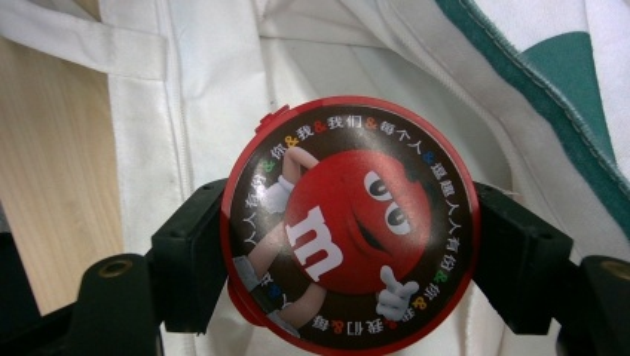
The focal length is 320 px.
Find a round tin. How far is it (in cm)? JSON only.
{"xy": [351, 208], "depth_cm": 7.6}
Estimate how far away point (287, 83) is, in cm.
20.3
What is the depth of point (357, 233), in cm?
7.6
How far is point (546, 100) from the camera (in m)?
0.098
